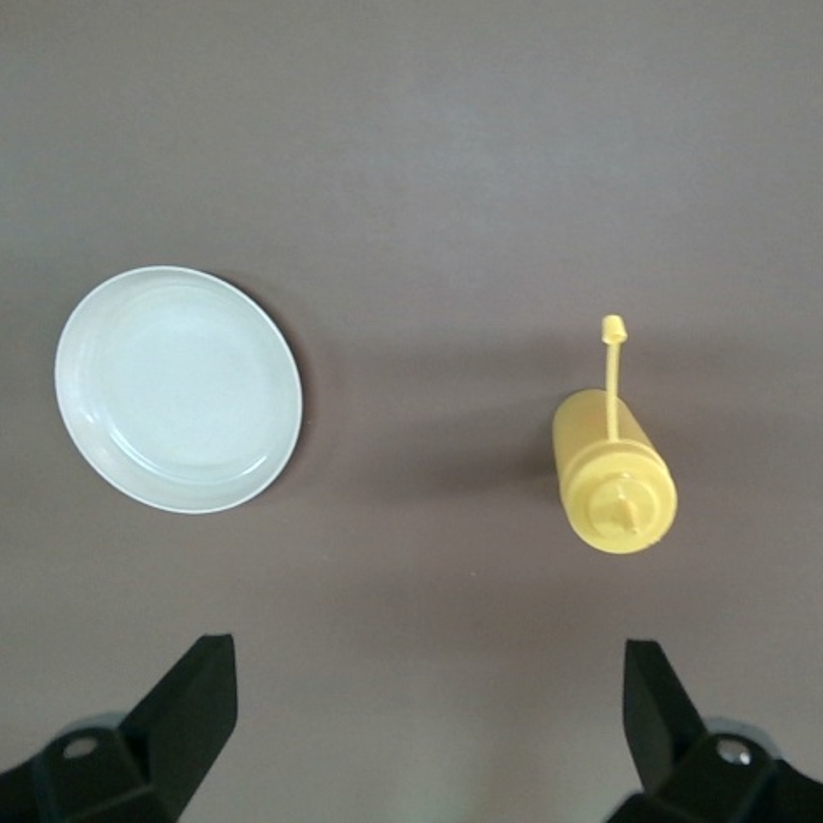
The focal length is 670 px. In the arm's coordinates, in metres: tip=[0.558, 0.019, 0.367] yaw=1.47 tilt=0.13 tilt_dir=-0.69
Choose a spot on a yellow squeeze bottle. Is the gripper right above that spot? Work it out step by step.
Yellow squeeze bottle: at (616, 480)
Spot straight below the gripper: (493, 387)
Gap right in the picture ≈ 0.073 m
Gap up in the picture ≈ -0.021 m
Picture right, in the arm's axes = (cos(yaw), sin(yaw)) = (cos(1.47), sin(1.47)) = (0.101, 0.995)
Picture up, in the arm's axes = (-sin(yaw), cos(yaw)) = (-0.995, 0.101)
Move = gap right · picture right + gap up · picture up = 0.073 · (0.101, 0.995) + (-0.021) · (-0.995, 0.101) = (0.028, 0.071) m
Target = tip + move = (0.558, 0.019) + (0.028, 0.071) = (0.586, 0.090) m
Length of the move = √(0.028² + 0.071²) = 0.076 m
Lined up (within 0.02 m)? 0.076 ≥ 0.02, so no
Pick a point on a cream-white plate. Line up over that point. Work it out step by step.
Cream-white plate: at (177, 386)
Spot straight below the gripper: (493, 387)
Gap right in the picture ≈ -0.256 m
Gap up in the picture ≈ 0.001 m
Picture right, in the arm's axes = (cos(yaw), sin(yaw)) = (cos(1.47), sin(1.47)) = (0.101, 0.995)
Picture up, in the arm's axes = (-sin(yaw), cos(yaw)) = (-0.995, 0.101)
Move = gap right · picture right + gap up · picture up = -0.256 · (0.101, 0.995) + 0.001 · (-0.995, 0.101) = (-0.027, -0.255) m
Target = tip + move = (0.558, 0.019) + (-0.027, -0.255) = (0.531, -0.236) m
Length of the move = √((-0.027)² + (-0.255)²) = 0.256 m
Lined up before moving (within 0.02 m)? 0.256 ≥ 0.02, so no
